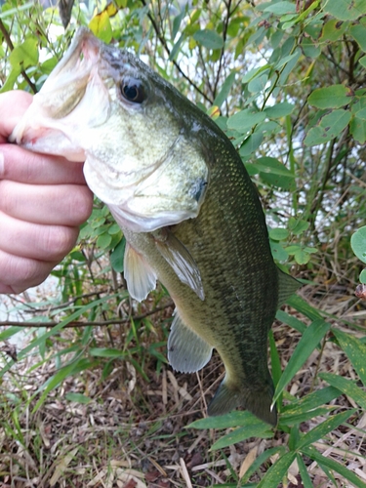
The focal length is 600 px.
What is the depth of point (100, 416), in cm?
75.0
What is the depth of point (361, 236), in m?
0.412
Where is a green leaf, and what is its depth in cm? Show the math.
Pixel: (303, 352)
Edges: (273, 402), (323, 319)
Span in the image = sqrt((323 - 273)^2 + (402 - 319)^2) = 97 px
Physical span: about 8.5 cm
Depth = focal length * physical span / span in the image = 600 * 8.5 / 97 = 52.6 cm
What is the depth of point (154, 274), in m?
0.467
